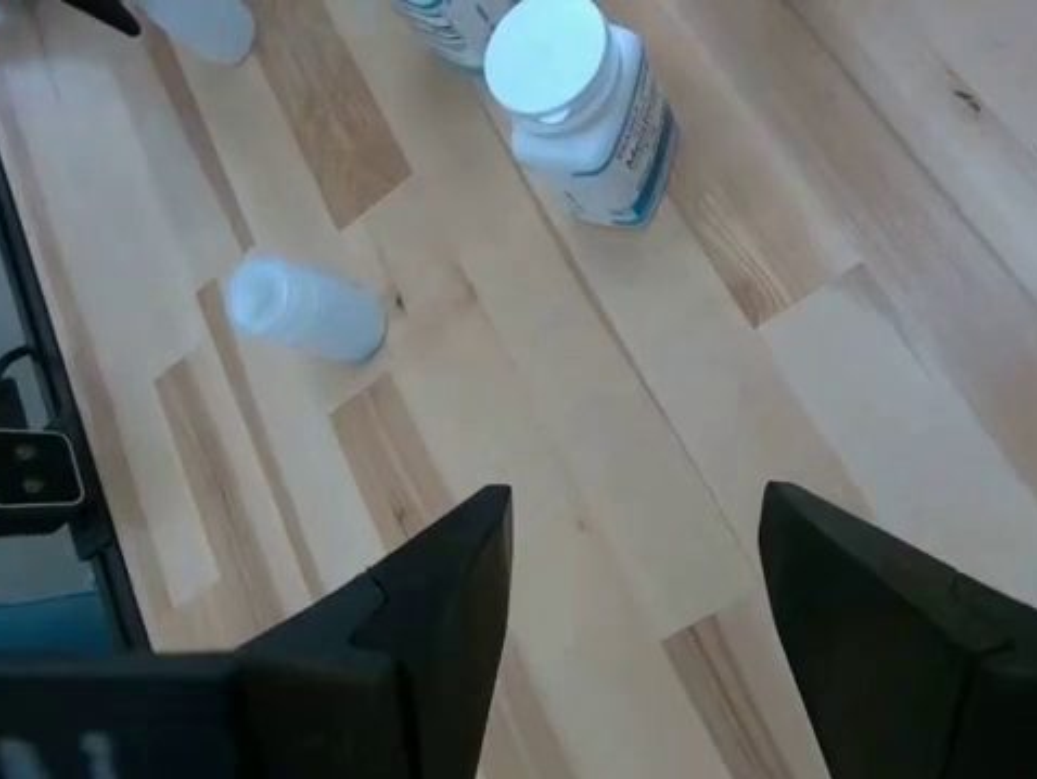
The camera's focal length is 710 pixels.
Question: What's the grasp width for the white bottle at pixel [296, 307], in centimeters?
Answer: It's about 3.1 cm across.

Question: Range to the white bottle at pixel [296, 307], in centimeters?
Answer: It's 26.8 cm away.

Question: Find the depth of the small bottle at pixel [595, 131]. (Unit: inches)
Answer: Depth: 8.6 in.

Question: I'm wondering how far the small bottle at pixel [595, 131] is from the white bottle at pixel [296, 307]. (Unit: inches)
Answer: Somewhere around 5.2 in.

